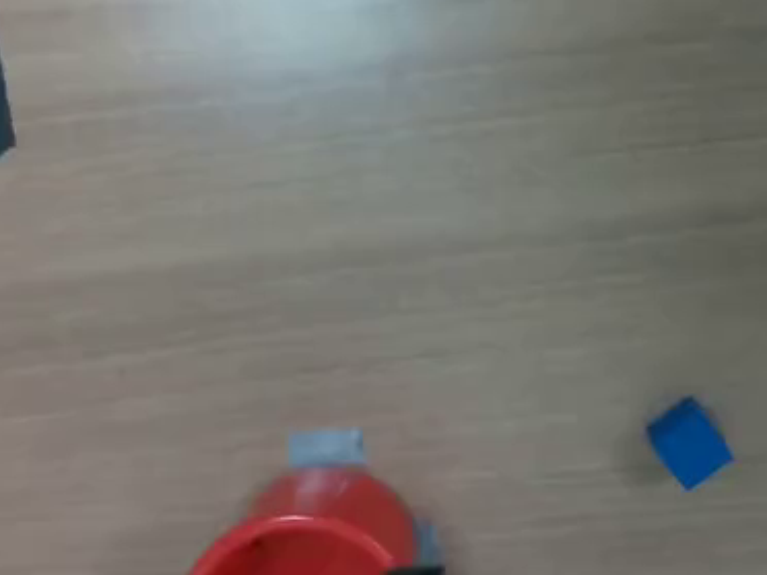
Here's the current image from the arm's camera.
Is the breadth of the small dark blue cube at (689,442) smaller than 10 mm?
No.
